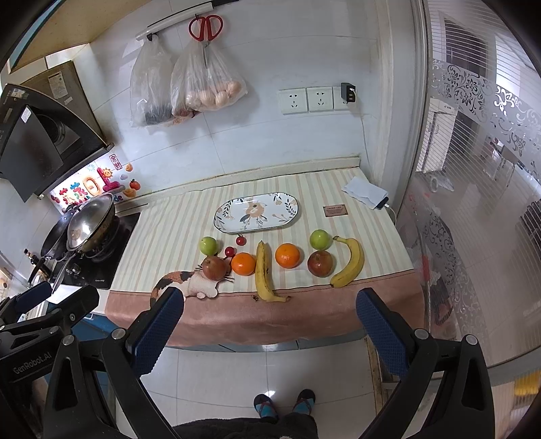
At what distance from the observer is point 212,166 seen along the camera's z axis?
799mm

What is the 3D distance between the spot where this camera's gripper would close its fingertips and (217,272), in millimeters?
430

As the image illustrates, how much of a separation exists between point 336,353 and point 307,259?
83.1 cm

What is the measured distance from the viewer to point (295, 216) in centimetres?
66.4

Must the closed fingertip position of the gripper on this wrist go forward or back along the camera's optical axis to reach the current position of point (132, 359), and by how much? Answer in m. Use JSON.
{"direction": "back", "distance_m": 0.072}

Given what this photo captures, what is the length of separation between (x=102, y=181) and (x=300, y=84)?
0.986 meters

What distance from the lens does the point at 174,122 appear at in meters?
0.593

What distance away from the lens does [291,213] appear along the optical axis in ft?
2.162

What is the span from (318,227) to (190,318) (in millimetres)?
453

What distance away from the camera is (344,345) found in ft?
3.376

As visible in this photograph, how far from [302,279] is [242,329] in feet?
0.666

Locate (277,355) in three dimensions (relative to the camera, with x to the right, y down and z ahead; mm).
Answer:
(52, 733, 1060)

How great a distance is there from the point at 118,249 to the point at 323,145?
943 millimetres

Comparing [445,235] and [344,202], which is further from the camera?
[344,202]

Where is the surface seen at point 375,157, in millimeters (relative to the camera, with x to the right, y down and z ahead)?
(397, -268, 677)

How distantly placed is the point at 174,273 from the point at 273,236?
331 millimetres

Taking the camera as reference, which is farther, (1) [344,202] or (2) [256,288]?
(1) [344,202]

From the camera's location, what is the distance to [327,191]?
2.370 ft

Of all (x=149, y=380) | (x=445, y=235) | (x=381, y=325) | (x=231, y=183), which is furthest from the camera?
(x=149, y=380)

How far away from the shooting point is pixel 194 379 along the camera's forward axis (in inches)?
39.21

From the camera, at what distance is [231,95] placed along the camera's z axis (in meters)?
0.520

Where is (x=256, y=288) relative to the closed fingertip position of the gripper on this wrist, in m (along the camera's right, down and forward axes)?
(-0.031, 0.109, 0.372)

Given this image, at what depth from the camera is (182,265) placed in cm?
61.5

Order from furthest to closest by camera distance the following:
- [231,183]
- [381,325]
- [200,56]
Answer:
[231,183] → [200,56] → [381,325]

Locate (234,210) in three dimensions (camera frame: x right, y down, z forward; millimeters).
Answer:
(-119, -65, 723)

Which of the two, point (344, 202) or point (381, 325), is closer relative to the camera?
point (381, 325)

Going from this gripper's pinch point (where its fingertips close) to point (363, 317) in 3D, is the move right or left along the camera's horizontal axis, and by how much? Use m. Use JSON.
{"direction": "right", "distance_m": 0.050}
